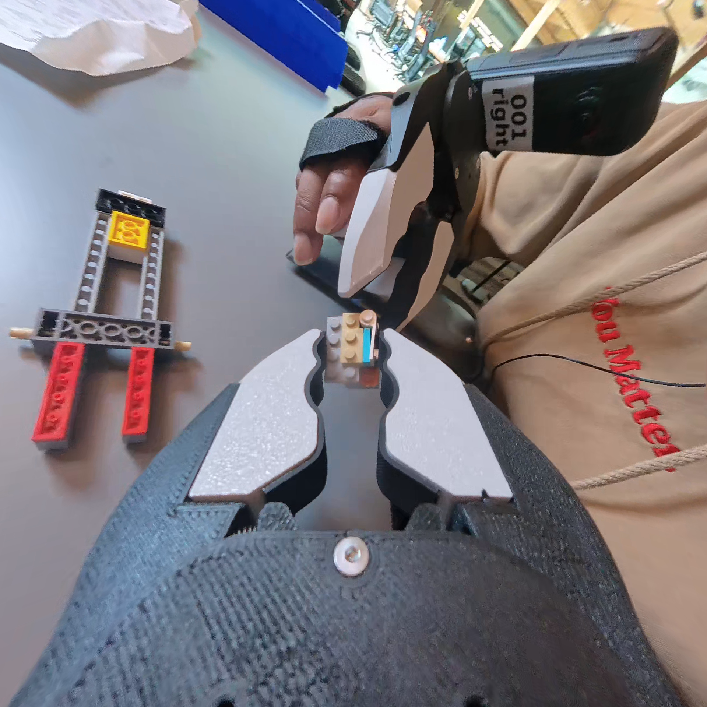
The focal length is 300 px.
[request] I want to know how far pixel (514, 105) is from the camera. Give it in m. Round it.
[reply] 0.16
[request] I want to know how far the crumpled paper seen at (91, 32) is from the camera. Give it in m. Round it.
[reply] 0.23
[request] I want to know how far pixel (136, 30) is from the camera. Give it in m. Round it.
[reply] 0.27
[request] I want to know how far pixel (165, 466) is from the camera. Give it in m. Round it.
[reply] 0.07
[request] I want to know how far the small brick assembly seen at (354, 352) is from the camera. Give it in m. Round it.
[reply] 0.13
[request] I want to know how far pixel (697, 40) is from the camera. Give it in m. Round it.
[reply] 3.73
